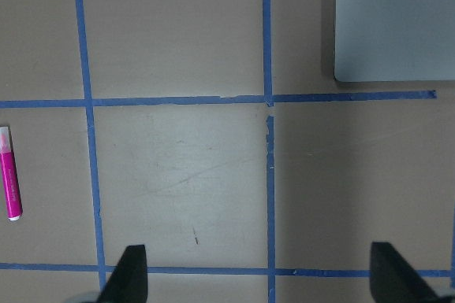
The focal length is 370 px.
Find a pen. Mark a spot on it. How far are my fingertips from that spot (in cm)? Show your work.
Where the fingertips would meet: pixel (256, 251), depth ≈ 16.0 cm
Pen: pixel (9, 174), depth ≈ 50.3 cm
Ahead = object depth - fingertip depth = 50.3 - 16.0 = 34.3 cm
Right of the fingertips ≈ -31.3 cm
Down from the fingertips ≈ 1.7 cm
Total distance = sqrt(ahead^2 + right^2 + down^2) = sqrt(34.3^2 + (-31.3)^2 + 1.7^2) = 46.5 cm
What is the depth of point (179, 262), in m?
0.512
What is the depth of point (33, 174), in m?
0.510
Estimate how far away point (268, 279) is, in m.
0.504
